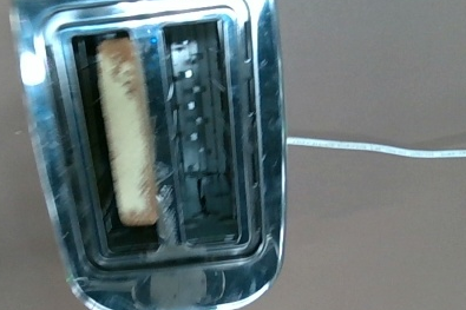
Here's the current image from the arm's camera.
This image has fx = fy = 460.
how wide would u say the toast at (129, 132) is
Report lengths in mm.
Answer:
Just about 28 mm.
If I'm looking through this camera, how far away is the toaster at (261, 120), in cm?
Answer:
27.6 cm.
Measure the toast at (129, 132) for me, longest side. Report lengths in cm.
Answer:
11.6 cm, roughly.
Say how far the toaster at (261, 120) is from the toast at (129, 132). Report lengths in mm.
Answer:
roughly 80 mm
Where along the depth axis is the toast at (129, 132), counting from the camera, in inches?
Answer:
10.8 in, roughly.
